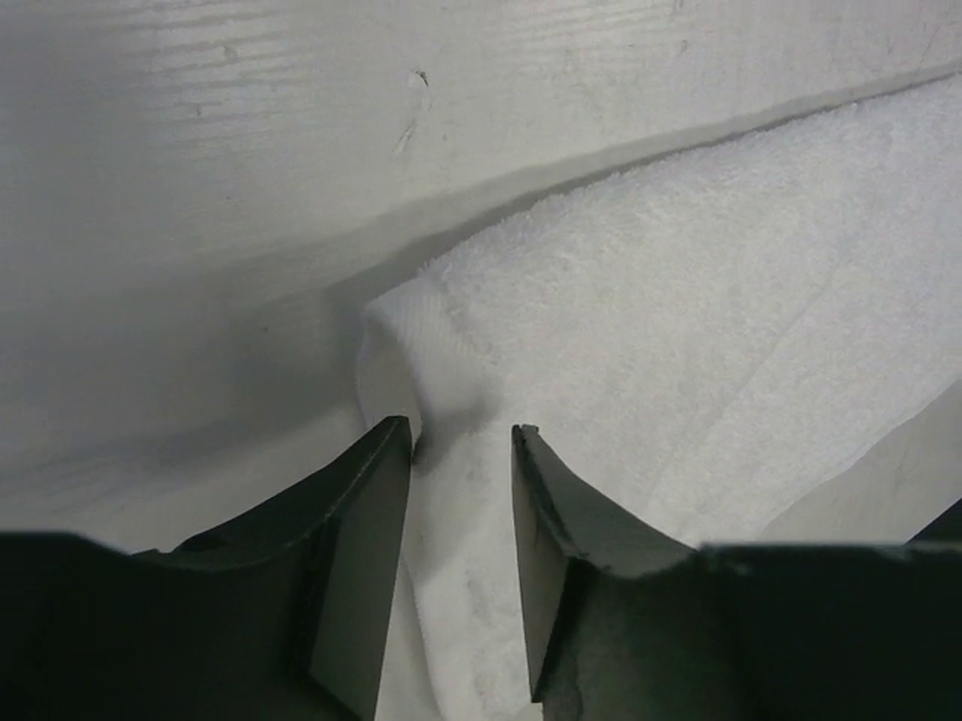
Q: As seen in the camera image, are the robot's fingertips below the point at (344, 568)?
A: no
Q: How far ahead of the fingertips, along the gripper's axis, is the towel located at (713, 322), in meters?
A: approximately 0.078 meters
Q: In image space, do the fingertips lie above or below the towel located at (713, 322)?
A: below
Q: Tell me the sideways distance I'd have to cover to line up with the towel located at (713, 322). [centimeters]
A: right 9.5 centimeters
